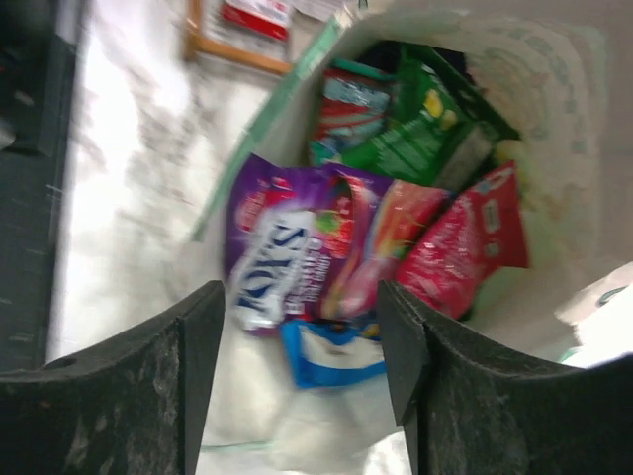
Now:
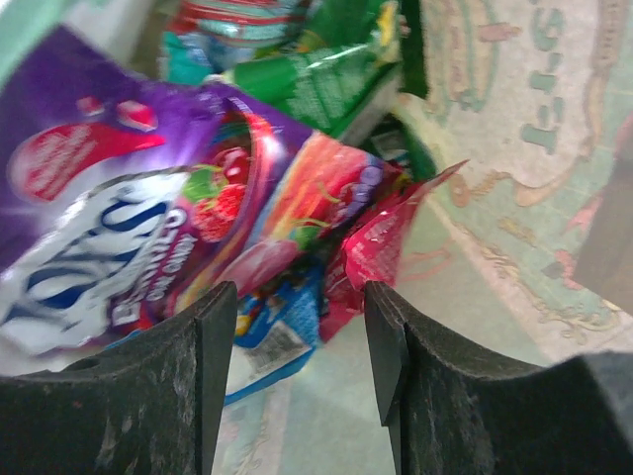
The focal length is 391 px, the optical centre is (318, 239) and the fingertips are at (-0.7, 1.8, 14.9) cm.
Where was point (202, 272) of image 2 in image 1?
[336, 281]
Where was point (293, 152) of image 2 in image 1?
[381, 196]
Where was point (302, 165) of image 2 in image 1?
[391, 203]
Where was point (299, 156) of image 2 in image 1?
[387, 198]
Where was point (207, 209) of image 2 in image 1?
[333, 237]
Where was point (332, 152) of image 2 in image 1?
[414, 193]
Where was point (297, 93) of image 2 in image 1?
[383, 159]
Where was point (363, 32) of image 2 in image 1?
[417, 112]
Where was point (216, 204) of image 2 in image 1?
[338, 233]
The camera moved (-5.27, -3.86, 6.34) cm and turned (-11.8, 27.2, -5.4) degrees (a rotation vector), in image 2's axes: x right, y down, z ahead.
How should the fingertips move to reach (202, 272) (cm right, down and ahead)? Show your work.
Match in image 1: (336, 281)
Lens distortion: small
Corrected for the turn = (336, 281) rotated by (11.8, -27.2, 5.4) degrees = (138, 191)
Parallax in y = 191 − 272 = -81 px
Pixels from centre = 191 − 239 = -48 px
Depth = (focal length × move down − pixels from centre × move ahead) / parallax = (391 × (-3.86) − (-48) × 6.34) / (-81) = (-1509.26 − (-304.32)) / (-81) = -1204.94 / (-81) = 14.9 cm
Right of the camera = (x − centre x) × depth / focal length = (202 − 318) × 14.9 / 391 = -4.4 cm
Down from the camera = (y − centre y) × depth / focal length = (272 − 239) × 14.9 / 391 = 1.3 cm
From the fingertips = (right, down, depth) − fingertips = (-4.4, 1.3, 14.9) − (-0.7, 1.8, 14.9) = (-3.7, -0.5, 0.0) cm
Between the fingers? maybe
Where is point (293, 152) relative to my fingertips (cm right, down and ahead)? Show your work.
Match in image 1: (381, 196)
Lens distortion: small
Corrected for the turn = (381, 196) rotated by (11.8, -27.2, 5.4) degrees = (197, 104)
Parallax in x = 197 − 293 = -96 px
Pixels from centre = 197 − 318 = -121 px
Depth = (focal length × move right − pixels from centre × move ahead) / parallax = (391 × (-5.27) − (-121) × 6.34) / (-96) = (-2060.57 − (-767.14)) / (-96) = -1293.43 / (-96) = 13.5 cm
Right of the camera = (x − centre x) × depth / focal length = (293 − 318) × 13.5 / 391 = -0.9 cm
Down from the camera = (y − centre y) × depth / focal length = (152 − 239) × 13.5 / 391 = -3.0 cm
From the fingertips = (right, down, depth) − fingertips = (-0.9, -3.0, 13.5) − (-0.7, 1.8, 14.9) = (-0.2, -4.8, -1.4) cm
Between the fingers? no
